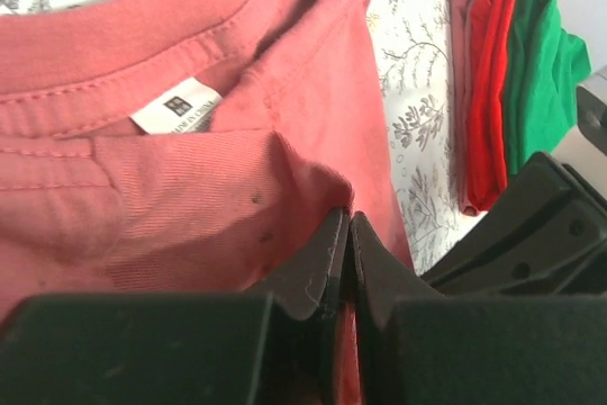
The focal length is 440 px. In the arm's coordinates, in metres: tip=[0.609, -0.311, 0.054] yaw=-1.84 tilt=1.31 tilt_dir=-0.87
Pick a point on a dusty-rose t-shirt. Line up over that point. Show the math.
Dusty-rose t-shirt: pixel (114, 207)
Spot straight below the gripper: (304, 217)
Offset right in the picture ≈ -0.073 m
Offset up in the picture ≈ 0.007 m
Picture right, in the arm's axes = (cos(yaw), sin(yaw)) = (cos(-1.84), sin(-1.84)) = (-0.266, -0.964)
Picture up, in the arm's axes = (-sin(yaw), cos(yaw)) = (0.964, -0.266)
Move = offset right × picture right + offset up × picture up = -0.073 × (-0.266, -0.964) + 0.007 × (0.964, -0.266) = (0.026, 0.069) m
New position = tip + move = (0.609, -0.311) + (0.026, 0.069) = (0.635, -0.242) m
Length of the move = √(0.026² + 0.069²) = 0.074 m
Already lined up (within 0.02 m)? 0.074 ≥ 0.02, so no
